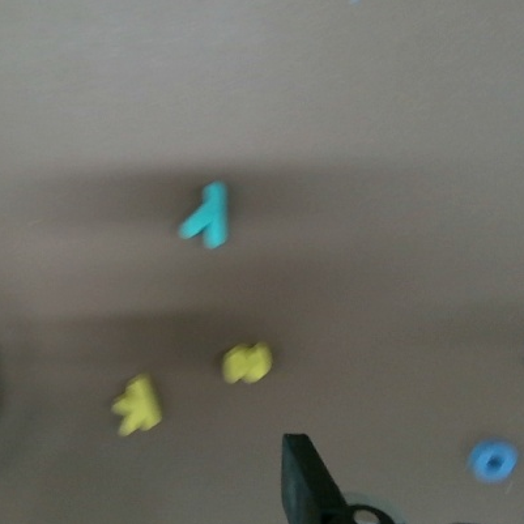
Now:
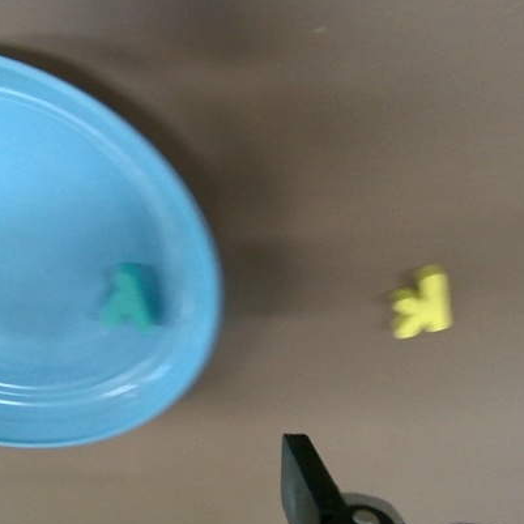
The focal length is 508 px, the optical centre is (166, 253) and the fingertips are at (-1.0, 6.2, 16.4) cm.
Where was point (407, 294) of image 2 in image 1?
[121, 397]
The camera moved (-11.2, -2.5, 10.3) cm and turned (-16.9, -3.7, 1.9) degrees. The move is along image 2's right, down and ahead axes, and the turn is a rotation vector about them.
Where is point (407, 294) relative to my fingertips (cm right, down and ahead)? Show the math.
Match in image 1: (121, 397)
Lens distortion: small
Corrected for the turn = (121, 397) rotated by (16.9, 3.7, -1.9) degrees = (157, 244)
Shift in x = 157 - 407 = -250 px
Pixels from centre = 157 - 166 = -9 px
Depth = (focal length × move right - pixels from centre × move ahead) / shift = (508 × (-11.2) - (-9) × 10.3) / (-250) = (-5689.6 - (-92.7)) / (-250) = -5596.9 / (-250) = 22.4 cm
Right of the camera = (x - centre x) × depth / focal length = (407 - 166) × 22.4 / 508 = 10.6 cm
Down from the camera = (y - centre y) × depth / focal length = (294 - 253) × 22.4 / 508 = 1.8 cm
Offset = (right, down, depth) - fingertips = (10.6, 1.8, 22.4) - (-1.0, 6.2, 16.4) = (11.6, -4.4, 6.0) cm
Is that point where the fingertips would close? no
